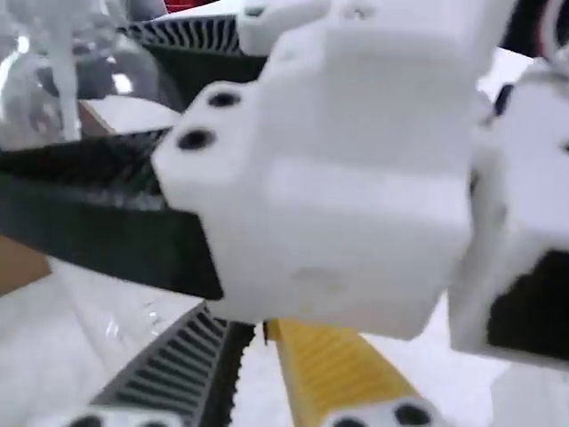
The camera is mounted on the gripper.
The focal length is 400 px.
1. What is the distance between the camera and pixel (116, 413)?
around 2.9 in
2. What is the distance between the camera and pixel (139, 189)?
around 2.8 in
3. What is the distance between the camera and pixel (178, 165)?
around 2.7 in
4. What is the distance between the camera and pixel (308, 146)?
around 2.9 in
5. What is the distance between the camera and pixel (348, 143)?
around 2.9 in
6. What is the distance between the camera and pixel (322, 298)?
around 3.3 in
